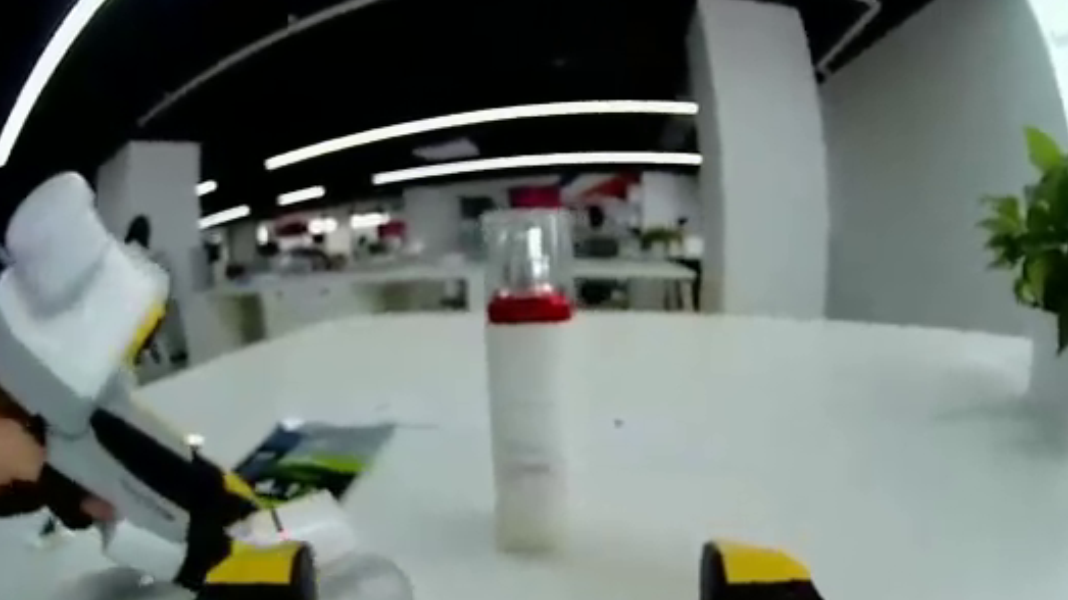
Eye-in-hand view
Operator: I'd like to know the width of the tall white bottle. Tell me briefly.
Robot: My estimate is 36 millimeters.
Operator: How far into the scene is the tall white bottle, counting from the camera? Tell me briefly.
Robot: 181 millimeters.
